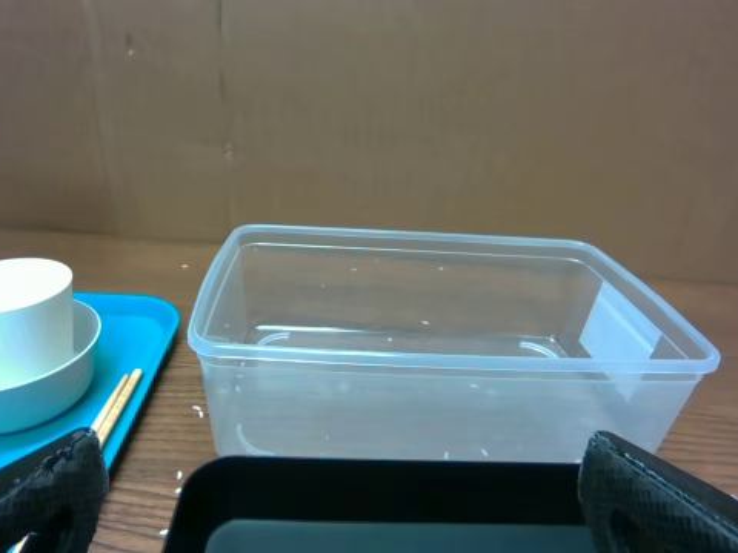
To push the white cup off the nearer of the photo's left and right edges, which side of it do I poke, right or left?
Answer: right
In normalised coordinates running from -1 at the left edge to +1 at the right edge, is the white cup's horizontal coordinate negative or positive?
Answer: negative
